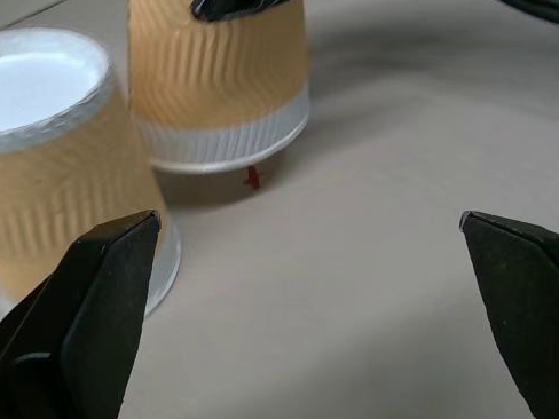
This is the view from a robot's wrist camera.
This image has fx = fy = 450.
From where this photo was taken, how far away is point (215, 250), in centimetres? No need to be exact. 18 centimetres.
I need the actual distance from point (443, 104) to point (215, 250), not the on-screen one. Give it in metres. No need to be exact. 0.15 metres.
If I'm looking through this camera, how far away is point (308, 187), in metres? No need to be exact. 0.21 metres.
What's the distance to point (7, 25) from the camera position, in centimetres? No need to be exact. 30 centimetres.
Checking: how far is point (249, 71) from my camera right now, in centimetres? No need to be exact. 16 centimetres.
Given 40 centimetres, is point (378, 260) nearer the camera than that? Yes.
